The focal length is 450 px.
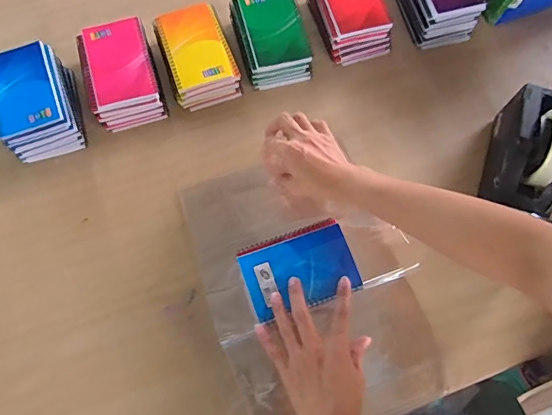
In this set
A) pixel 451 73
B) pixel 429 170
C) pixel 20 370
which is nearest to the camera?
pixel 20 370

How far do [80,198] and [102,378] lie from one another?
24.1 centimetres

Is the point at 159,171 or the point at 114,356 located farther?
the point at 159,171

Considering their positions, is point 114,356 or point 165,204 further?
point 165,204

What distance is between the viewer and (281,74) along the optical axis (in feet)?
2.223

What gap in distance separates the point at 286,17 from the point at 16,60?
0.384 meters

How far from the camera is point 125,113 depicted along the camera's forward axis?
638 millimetres

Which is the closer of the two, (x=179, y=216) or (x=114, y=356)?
(x=114, y=356)

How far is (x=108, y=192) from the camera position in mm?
629

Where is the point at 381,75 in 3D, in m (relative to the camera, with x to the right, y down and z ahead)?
(0.165, -0.207, 0.708)

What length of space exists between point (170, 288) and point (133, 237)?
0.283 feet

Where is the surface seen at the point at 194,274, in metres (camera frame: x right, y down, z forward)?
(-0.107, 0.088, 0.594)

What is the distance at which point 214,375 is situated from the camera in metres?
0.550

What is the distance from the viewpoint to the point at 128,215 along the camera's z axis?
0.616 metres

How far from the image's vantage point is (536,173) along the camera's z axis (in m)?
0.566

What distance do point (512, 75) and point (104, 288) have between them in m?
0.696

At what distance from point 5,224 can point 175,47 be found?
0.342m

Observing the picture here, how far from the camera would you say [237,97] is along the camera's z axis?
26.82 inches

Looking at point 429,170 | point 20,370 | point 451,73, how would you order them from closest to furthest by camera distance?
1. point 20,370
2. point 429,170
3. point 451,73

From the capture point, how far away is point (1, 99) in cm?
60.7

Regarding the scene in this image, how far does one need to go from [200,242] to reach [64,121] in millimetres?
244

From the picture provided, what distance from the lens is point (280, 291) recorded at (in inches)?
21.00

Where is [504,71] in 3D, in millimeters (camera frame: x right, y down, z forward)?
(368, -218, 728)
